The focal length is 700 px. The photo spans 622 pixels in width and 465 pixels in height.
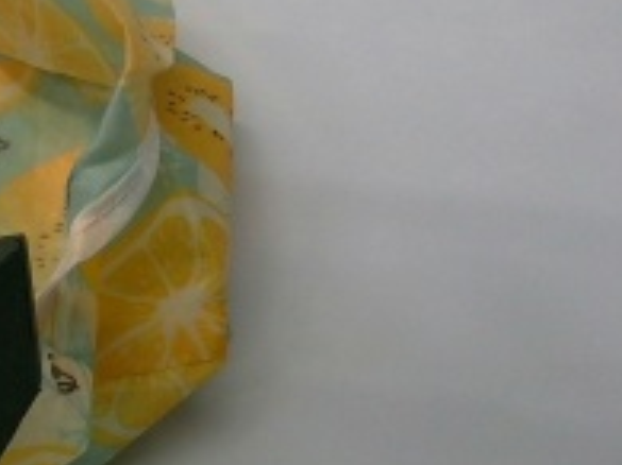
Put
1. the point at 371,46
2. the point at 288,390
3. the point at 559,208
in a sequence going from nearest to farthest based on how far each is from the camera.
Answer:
the point at 288,390 → the point at 559,208 → the point at 371,46

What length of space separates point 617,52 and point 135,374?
0.626ft

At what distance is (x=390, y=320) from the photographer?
17.9 cm

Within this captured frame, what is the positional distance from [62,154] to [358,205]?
82 millimetres

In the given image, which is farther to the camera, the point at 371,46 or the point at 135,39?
the point at 371,46

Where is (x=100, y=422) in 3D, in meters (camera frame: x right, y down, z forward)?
(-0.044, 0.039, 0.142)

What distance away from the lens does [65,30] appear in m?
0.159

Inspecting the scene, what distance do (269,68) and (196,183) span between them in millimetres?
88

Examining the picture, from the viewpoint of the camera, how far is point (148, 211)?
152 mm

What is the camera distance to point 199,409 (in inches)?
6.49

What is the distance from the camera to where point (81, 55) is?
16.2 cm

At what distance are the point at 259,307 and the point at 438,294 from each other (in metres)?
0.047

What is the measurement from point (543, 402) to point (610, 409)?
0.050 feet

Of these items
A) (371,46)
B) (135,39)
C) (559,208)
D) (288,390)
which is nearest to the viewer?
(135,39)

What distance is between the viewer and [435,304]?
18.1 centimetres

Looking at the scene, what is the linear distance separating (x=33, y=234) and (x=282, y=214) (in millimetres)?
70

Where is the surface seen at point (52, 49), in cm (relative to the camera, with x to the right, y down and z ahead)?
(-6.2, -4.4, 16.3)

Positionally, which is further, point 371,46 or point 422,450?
point 371,46

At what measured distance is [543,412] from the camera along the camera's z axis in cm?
16.4

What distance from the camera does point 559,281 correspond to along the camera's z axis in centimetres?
18.4

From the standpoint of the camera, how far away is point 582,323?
177 mm

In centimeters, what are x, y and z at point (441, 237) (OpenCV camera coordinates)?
(3.6, 0.1, 19.3)

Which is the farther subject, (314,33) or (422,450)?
(314,33)
